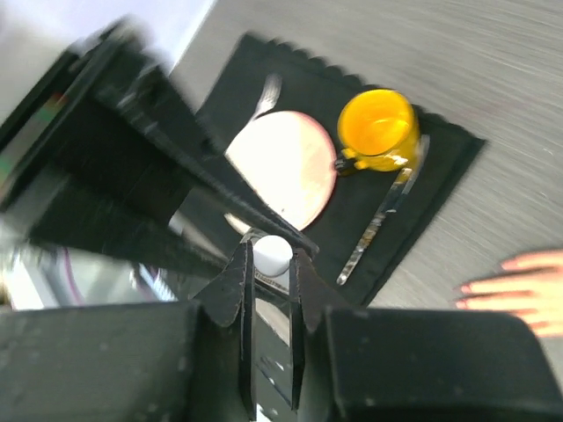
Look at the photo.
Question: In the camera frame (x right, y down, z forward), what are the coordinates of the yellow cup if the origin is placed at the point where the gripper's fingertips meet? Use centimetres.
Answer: [13.9, -13.9, 33.9]

